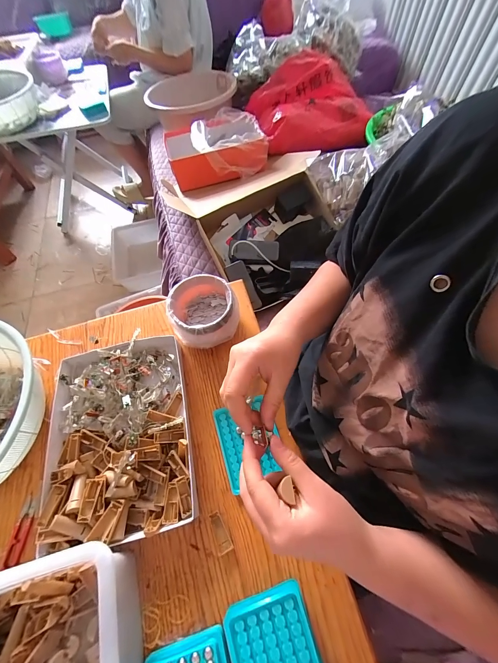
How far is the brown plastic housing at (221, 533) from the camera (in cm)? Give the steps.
Edges: (215, 511), (226, 554)
Real span ≈ 6.3 cm
Apparent span = √((226 - 215)² + (554 - 511)²) = 44 px
Focal length ≈ 260 px
Distance from the camera = focal length · real span / apparent span = 260 · 6.3 / 44 = 37.2 cm
